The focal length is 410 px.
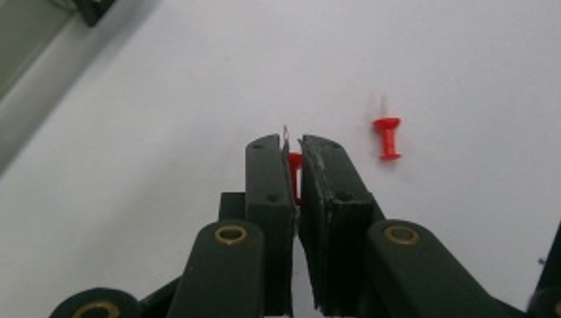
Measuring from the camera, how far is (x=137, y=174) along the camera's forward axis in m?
0.126

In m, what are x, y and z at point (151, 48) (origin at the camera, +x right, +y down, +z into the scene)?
(-0.044, -0.038, 0.138)

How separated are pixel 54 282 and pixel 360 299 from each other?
0.288 feet

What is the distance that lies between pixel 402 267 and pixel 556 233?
116 millimetres

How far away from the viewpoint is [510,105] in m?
0.156

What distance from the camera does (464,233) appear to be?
0.140 m

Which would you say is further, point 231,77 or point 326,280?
point 231,77

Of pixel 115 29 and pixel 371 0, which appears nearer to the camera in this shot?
pixel 115 29

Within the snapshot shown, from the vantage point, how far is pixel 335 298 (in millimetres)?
81

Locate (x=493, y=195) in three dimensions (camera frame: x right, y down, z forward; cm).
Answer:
(7.2, 1.2, 14.5)

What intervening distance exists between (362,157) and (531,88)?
0.072 meters

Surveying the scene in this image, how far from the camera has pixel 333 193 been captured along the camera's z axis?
0.080m

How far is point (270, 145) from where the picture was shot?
97 mm

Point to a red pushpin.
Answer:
(293, 174)

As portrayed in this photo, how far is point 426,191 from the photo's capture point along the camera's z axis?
5.57 inches

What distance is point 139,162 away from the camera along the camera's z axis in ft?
0.418

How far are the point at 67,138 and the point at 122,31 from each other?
41mm

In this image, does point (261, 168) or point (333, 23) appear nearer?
point (261, 168)
